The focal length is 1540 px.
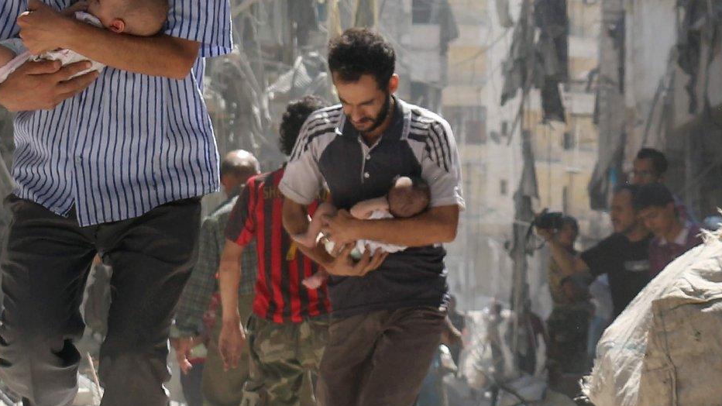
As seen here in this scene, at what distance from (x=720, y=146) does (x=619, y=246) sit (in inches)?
488

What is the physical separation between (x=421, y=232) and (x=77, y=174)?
2030mm

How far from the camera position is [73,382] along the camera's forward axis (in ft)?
12.4

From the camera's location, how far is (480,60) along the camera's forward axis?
63235 millimetres

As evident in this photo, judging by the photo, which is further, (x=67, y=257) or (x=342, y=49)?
(x=342, y=49)

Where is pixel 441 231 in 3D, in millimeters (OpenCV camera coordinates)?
(278, 98, 5428)

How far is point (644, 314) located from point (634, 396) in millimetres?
234

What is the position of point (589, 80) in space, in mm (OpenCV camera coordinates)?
(4865, -2622, 33535)

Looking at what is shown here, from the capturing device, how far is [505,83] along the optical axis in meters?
28.9

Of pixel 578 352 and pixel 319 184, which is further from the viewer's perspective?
pixel 578 352

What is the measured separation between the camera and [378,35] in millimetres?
5477

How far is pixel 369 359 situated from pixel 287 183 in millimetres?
724

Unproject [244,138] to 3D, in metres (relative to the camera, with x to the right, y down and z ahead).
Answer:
(-1.35, -0.75, 17.83)

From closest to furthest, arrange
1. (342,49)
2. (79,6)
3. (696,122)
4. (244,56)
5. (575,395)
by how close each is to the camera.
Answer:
(79,6), (342,49), (575,395), (244,56), (696,122)

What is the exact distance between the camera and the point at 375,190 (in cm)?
554

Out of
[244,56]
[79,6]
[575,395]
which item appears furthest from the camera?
[244,56]

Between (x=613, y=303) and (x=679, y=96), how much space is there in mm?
15514

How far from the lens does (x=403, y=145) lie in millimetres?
5548

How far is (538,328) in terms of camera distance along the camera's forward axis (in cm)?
1807

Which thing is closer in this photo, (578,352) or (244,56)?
(578,352)

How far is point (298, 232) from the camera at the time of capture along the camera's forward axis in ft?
18.7

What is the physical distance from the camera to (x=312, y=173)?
18.8 ft

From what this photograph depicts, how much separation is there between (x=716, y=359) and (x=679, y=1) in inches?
879
